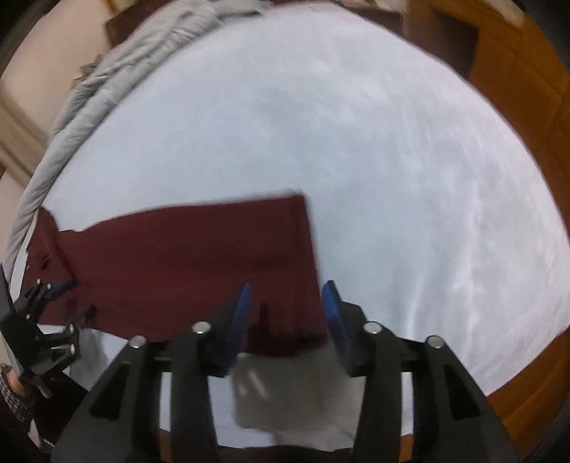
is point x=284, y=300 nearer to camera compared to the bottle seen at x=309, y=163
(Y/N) not in frame
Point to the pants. x=185, y=263
